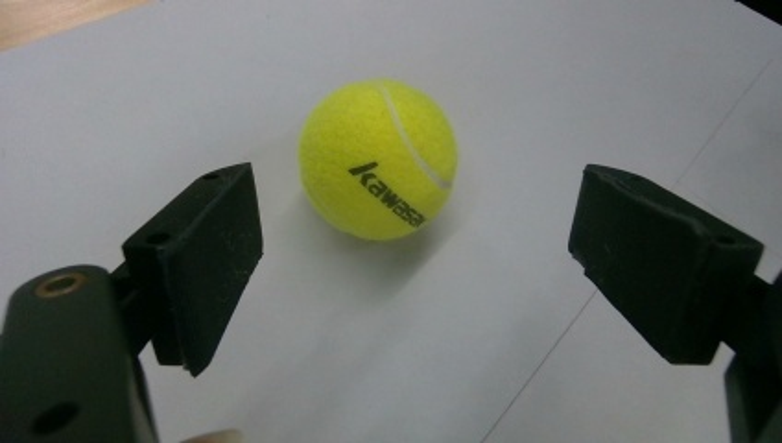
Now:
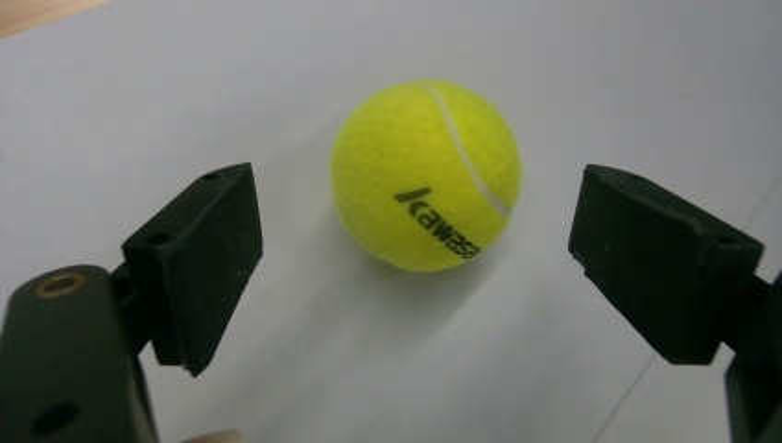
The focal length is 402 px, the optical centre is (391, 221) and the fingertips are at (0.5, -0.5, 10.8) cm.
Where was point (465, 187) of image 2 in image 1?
[405, 161]
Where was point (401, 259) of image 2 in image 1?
[358, 226]
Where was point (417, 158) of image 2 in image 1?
[365, 138]
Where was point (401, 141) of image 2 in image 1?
[353, 125]
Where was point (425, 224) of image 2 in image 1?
[374, 192]
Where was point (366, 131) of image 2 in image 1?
[325, 120]
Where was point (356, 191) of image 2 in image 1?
[318, 168]
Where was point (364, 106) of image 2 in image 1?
[324, 100]
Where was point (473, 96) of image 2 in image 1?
[413, 91]
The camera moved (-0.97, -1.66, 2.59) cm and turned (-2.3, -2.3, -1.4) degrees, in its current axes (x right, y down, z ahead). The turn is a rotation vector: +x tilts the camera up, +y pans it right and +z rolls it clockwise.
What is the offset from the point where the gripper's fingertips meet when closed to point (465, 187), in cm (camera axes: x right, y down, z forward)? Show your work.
Same point in image 1: (405, 161)
Lens distortion: small
Without the rotation = (405, 161) rotated by (2.3, 2.3, 1.4) degrees = (423, 145)
Parallax in x = 423 − 465 = -42 px
Pixels from centre = 423 − 391 = 32 px
Depth = (focal length × move right − pixels from centre × move ahead) / parallax = (402 × (-0.97) − 32 × 2.59) / (-42) = (-389.94 − 82.88) / (-42) = -472.82 / (-42) = 11.3 cm
Right of the camera = (x − centre x) × depth / focal length = (465 − 391) × 11.3 / 402 = 2.1 cm
Down from the camera = (y − centre y) × depth / focal length = (187 − 221) × 11.3 / 402 = -1.0 cm
Offset = (right, down, depth) − fingertips = (2.1, -1.0, 11.3) − (0.5, -0.5, 10.8) = (1.6, -0.5, 0.5) cm
Would closing now pinch that exact spot? maybe
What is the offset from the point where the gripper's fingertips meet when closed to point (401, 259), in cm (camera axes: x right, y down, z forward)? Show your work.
Same point in image 1: (358, 226)
Lens distortion: small
Without the rotation = (358, 226) rotated by (2.3, 2.3, 1.4) degrees = (374, 209)
Parallax in y = 209 − 259 = -50 px
Pixels from centre = 209 − 221 = -12 px
Depth = (focal length × move down − pixels from centre × move ahead) / parallax = (402 × (-1.66) − (-12) × 2.59) / (-50) = (-667.32 − (-31.08)) / (-50) = -636.24 / (-50) = 12.7 cm
Right of the camera = (x − centre x) × depth / focal length = (401 − 391) × 12.7 / 402 = 0.3 cm
Down from the camera = (y − centre y) × depth / focal length = (259 − 221) × 12.7 / 402 = 1.2 cm
Offset = (right, down, depth) − fingertips = (0.3, 1.2, 12.7) − (0.5, -0.5, 10.8) = (-0.2, 1.7, 1.9) cm
Would closing now pinch that exact spot? no
